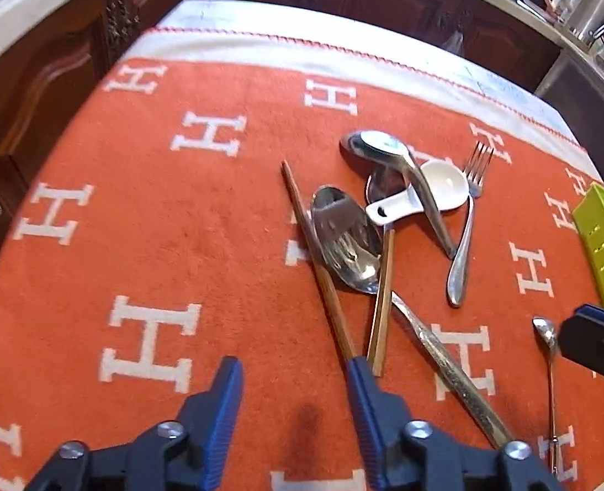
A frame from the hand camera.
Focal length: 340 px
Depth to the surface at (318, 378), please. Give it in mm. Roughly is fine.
155 millimeters
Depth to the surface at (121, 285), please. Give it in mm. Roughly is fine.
158 millimeters
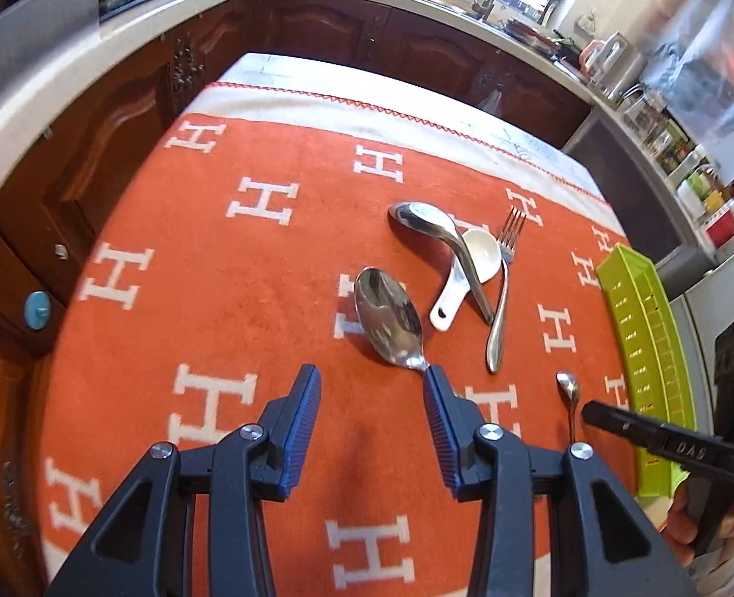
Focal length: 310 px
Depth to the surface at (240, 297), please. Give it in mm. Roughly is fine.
176 millimeters
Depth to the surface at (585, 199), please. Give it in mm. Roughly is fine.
396 millimeters
